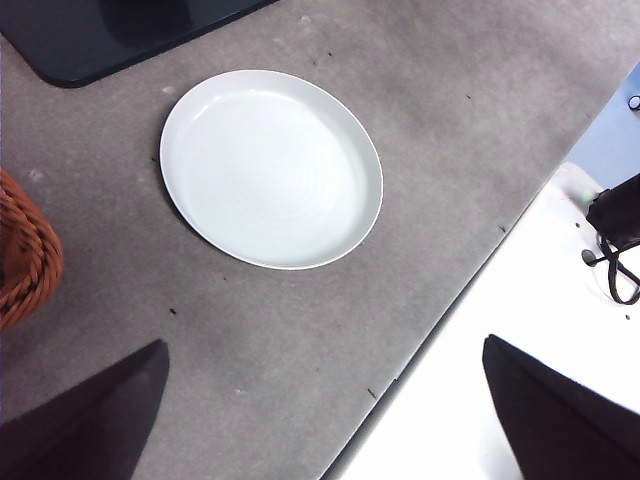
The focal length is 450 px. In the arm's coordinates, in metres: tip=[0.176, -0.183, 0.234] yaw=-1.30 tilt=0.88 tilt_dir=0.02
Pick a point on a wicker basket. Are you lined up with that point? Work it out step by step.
Wicker basket: pixel (30, 244)
Spot straight below the gripper: (237, 429)
Error right in the image ≈ -0.126 m
Error up in the image ≈ 0.083 m
Image right, in the arm's axes = (cos(yaw), sin(yaw)) = (cos(-1.30), sin(-1.30)) = (0.267, -0.964)
Image up, in the arm's axes = (-sin(yaw), cos(yaw)) = (0.964, 0.267)
Move = error right × image right + error up × image up = -0.126 × (0.267, -0.964) + 0.083 × (0.964, 0.267) = (0.046, 0.144) m
Target = tip + move = (0.176, -0.183) + (0.046, 0.144) = (0.222, -0.039) m
Distance to move = √(0.046² + 0.144²) = 0.151 m
Lined up (within 0.02 m)? 0.151 ≥ 0.02, so no
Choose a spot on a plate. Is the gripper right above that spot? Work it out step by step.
Plate: pixel (272, 170)
Spot straight below the gripper: (237, 429)
Error right in the image ≈ 0.010 m
Error up in the image ≈ 0.204 m
Image right, in the arm's axes = (cos(yaw), sin(yaw)) = (cos(-1.30), sin(-1.30)) = (0.267, -0.964)
Image up, in the arm's axes = (-sin(yaw), cos(yaw)) = (0.964, 0.267)
Move = error right × image right + error up × image up = 0.010 × (0.267, -0.964) + 0.204 × (0.964, 0.267) = (0.199, 0.045) m
Target = tip + move = (0.176, -0.183) + (0.199, 0.045) = (0.375, -0.138) m
Distance to move = √(0.199² + 0.045²) = 0.204 m
Lined up (within 0.02 m)? 0.204 ≥ 0.02, so no
